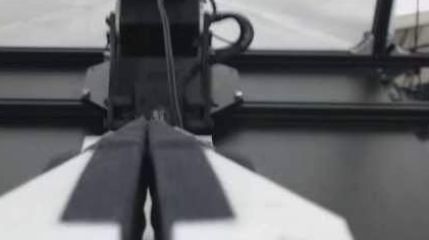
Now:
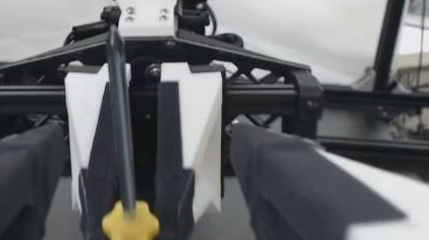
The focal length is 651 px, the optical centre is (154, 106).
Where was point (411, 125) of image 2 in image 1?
[410, 85]
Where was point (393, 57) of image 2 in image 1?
[391, 19]
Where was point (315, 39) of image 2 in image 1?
[314, 6]
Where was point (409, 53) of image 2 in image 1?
[406, 13]
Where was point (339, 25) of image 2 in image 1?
out of view
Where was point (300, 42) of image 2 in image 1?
[300, 10]
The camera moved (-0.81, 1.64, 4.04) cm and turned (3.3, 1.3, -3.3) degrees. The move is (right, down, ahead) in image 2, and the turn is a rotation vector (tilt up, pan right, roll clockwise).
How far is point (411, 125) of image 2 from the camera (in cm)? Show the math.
Match in image 1: (410, 85)
Lens distortion: small
Without the rotation = (410, 85) rotated by (-3.3, -1.3, 3.3) degrees = (393, 137)
Parallax in x = 393 - 411 = -18 px
Pixels from centre = 393 - 154 = 239 px
Depth = (focal length * move right - pixels from centre * move ahead) / parallax = (651 * (-0.81) - 239 * 4.04) / (-18) = (-527.31 - 965.56) / (-18) = -1492.87 / (-18) = 82.9 cm
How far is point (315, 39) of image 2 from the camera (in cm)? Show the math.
Match in image 1: (314, 6)
Lens distortion: small
Without the rotation = (314, 6) rotated by (-3.3, -1.3, 3.3) degrees = (302, 53)
Parallax in y = 53 - 39 = 14 px
Pixels from centre = 53 - 106 = -53 px
Depth = (focal length * move down - pixels from centre * move ahead) / parallax = (651 * 1.64 - (-53) * 4.04) / 14 = (1067.64 - (-214.12)) / 14 = 1281.76 / 14 = 91.6 cm
